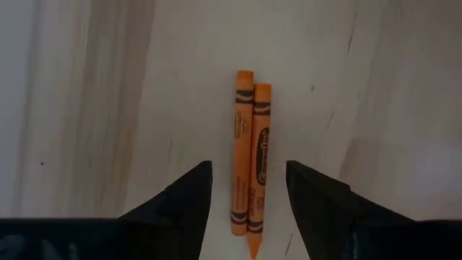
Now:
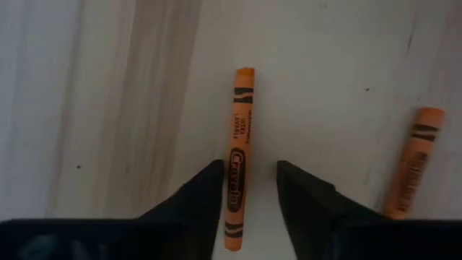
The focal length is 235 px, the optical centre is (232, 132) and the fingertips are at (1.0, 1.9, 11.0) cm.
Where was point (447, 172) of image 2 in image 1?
[380, 162]
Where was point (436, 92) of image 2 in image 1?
[372, 89]
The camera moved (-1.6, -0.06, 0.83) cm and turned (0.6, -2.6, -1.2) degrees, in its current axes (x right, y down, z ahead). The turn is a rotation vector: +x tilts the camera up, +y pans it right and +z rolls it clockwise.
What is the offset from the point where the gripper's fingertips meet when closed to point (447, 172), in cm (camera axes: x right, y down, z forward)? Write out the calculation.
Same point in image 1: (380, 162)
Lens distortion: small
With the camera's turn undone = (380, 162) rotated by (-0.6, 2.6, 1.2) degrees = (395, 169)
Shift in x = 395 - 447 = -52 px
Pixels from centre = 395 - 232 = 163 px
Depth = (focal length · move right - pixels from centre · move ahead) / shift = (235 · (-1.6) - 163 · 0.83) / (-52) = (-376 - 135.29) / (-52) = -511.29 / (-52) = 9.8 cm
Right of the camera = (x - centre x) · depth / focal length = (447 - 232) · 9.8 / 235 = 9.0 cm
Down from the camera = (y - centre y) · depth / focal length = (172 - 132) · 9.8 / 235 = 1.7 cm
From the fingertips = (right, down, depth) - fingertips = (9.0, 1.7, 9.8) - (1.0, 1.9, 11.0) = (8.0, -0.2, -1.2) cm
Between the fingers? no
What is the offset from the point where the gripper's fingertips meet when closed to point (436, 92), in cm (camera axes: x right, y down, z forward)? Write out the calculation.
Same point in image 1: (372, 89)
Lens distortion: small
With the camera's turn undone = (372, 89) rotated by (-0.6, 2.6, 1.2) degrees = (387, 93)
Shift in x = 387 - 436 = -49 px
Pixels from centre = 387 - 232 = 155 px
Depth = (focal length · move right - pixels from centre · move ahead) / shift = (235 · (-1.6) - 155 · 0.83) / (-49) = (-376 - 128.65) / (-49) = -504.65 / (-49) = 10.3 cm
Right of the camera ≈ 9.1 cm
Down from the camera ≈ -1.8 cm
From the fingertips = (right, down, depth) - fingertips = (9.1, -1.8, 10.3) - (1.0, 1.9, 11.0) = (8.1, -3.7, -0.7) cm
Between the fingers? no
